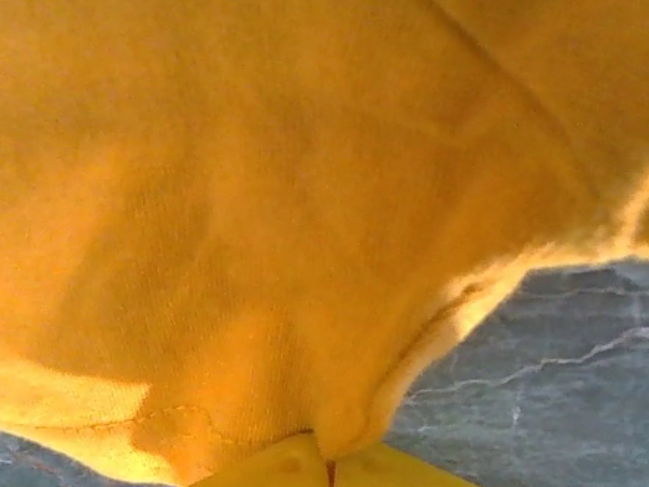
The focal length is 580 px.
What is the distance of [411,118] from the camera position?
6.3 cm

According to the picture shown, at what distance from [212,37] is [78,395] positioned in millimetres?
63

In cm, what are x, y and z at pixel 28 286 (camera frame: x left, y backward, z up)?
(4.4, -8.7, -0.6)

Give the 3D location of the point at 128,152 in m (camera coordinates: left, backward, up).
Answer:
(0.025, -0.073, 0.012)

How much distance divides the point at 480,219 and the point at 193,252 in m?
0.038

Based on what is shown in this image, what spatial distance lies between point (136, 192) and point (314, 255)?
0.081 ft

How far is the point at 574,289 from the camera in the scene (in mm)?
67

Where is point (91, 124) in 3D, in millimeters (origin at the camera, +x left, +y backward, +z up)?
(29, -73, 15)

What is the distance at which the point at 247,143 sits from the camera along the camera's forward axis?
6.9 cm

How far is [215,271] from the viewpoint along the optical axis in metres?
0.079

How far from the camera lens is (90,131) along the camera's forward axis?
73 millimetres

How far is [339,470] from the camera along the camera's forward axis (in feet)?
0.252

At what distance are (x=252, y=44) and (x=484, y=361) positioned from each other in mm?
49

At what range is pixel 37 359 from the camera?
0.301 feet

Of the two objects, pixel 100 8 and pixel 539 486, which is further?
pixel 539 486

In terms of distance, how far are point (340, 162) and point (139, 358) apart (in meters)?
0.046

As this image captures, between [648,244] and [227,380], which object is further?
[227,380]

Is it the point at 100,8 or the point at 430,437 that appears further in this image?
the point at 430,437

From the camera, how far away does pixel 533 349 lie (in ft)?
0.240

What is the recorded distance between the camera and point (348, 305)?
75mm
